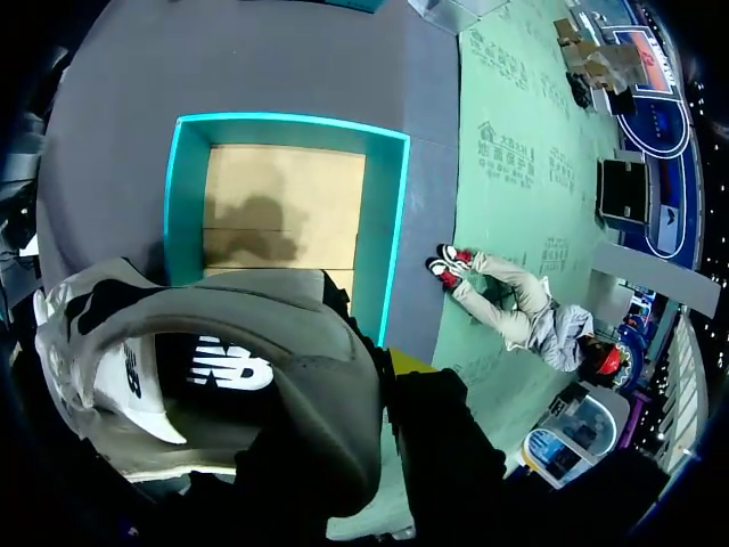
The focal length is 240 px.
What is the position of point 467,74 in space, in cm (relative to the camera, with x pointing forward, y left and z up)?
(122.3, -69.3, 133.2)

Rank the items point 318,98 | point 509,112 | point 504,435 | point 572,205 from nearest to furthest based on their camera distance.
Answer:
1. point 318,98
2. point 509,112
3. point 572,205
4. point 504,435

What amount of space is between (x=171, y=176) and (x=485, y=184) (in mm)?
1721

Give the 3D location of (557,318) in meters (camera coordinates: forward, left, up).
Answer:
(1.234, -1.265, -0.377)

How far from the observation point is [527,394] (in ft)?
9.35

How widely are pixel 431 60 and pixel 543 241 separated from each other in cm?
189.7

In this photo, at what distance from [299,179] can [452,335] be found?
168.7 cm

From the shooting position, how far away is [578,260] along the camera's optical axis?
7.948 feet

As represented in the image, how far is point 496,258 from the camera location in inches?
53.19

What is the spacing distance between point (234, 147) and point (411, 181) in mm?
1089

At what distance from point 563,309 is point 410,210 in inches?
48.98

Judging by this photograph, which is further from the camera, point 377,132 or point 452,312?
point 452,312

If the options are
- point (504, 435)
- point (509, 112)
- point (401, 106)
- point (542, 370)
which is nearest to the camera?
point (401, 106)

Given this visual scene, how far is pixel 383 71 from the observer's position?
0.37 metres

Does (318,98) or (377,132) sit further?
(318,98)

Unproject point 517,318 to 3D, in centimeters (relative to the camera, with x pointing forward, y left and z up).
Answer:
(130.7, -94.4, -35.7)

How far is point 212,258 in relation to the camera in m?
0.35

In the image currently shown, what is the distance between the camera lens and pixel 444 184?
53.46 inches

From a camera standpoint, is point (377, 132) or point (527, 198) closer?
point (377, 132)

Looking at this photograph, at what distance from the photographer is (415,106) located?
1161 millimetres

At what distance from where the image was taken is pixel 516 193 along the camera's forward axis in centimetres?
163.4

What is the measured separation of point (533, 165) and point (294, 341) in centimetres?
233.7

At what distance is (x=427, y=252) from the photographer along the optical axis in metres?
1.43
